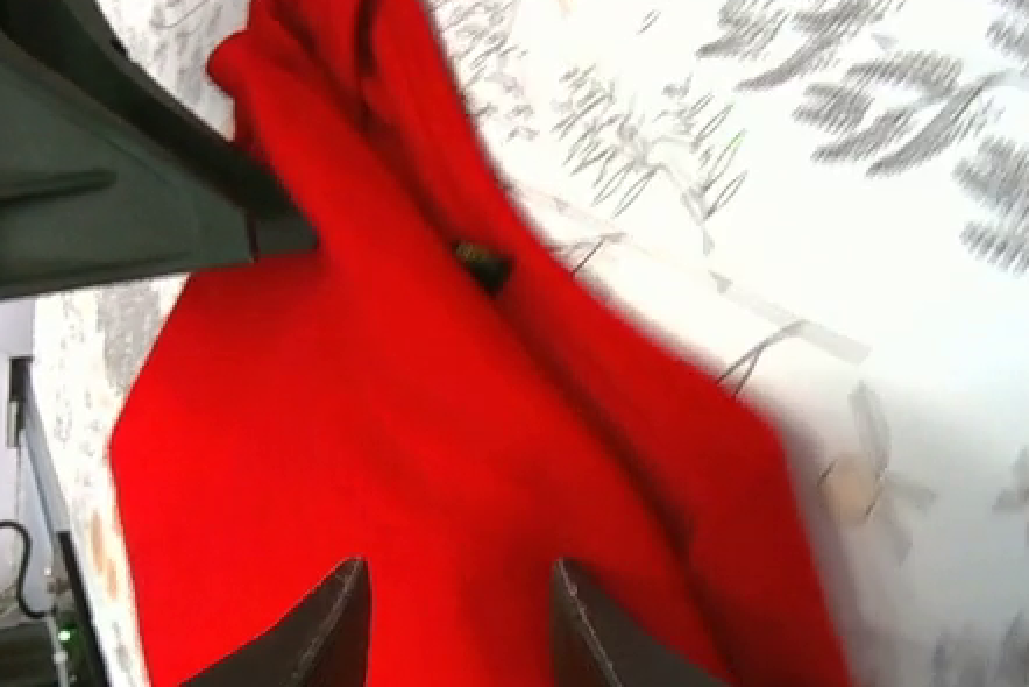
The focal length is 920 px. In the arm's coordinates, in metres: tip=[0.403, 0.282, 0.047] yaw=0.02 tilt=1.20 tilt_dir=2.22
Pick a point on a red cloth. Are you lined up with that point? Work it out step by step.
Red cloth: at (338, 401)
Spot straight below the gripper: (540, 569)
Offset right in the picture ~ -0.073 m
Offset up in the picture ~ 0.030 m
Picture right, in the arm's axes = (cos(yaw), sin(yaw)) = (cos(0.02), sin(0.02)) = (1.000, 0.020)
Picture up, in the arm's axes = (-sin(yaw), cos(yaw)) = (-0.020, 1.000)
Move = offset right * picture right + offset up * picture up = -0.073 * (1.000, 0.020) + 0.030 * (-0.020, 1.000) = (-0.074, 0.029) m
Goal = tip + move = (0.403, 0.282) + (-0.074, 0.029) = (0.329, 0.311) m
Distance to move = sqrt((-0.074)**2 + 0.029**2) = 0.079 m
Lined up (within 0.02 m)? 0.079 >= 0.02, so no
